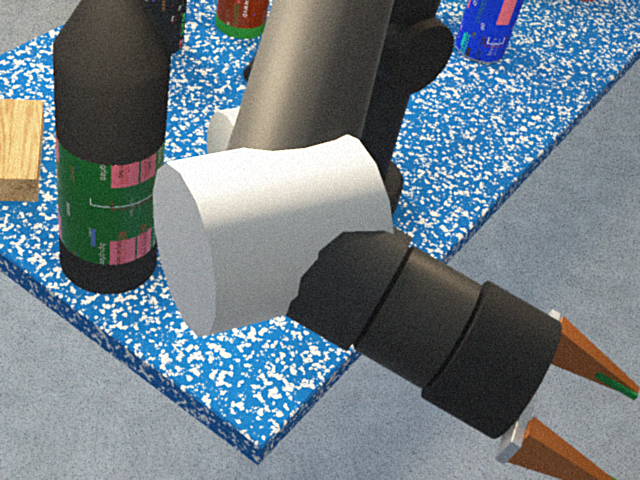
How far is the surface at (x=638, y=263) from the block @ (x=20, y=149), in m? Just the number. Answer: 1.617
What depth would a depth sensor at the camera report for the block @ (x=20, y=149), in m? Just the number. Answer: 0.919
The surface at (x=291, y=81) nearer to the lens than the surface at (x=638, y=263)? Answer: yes
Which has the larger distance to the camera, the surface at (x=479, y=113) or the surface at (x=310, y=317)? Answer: surface at (x=479, y=113)
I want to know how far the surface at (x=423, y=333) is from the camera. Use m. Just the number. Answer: 0.491
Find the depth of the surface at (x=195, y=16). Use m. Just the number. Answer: 1.182
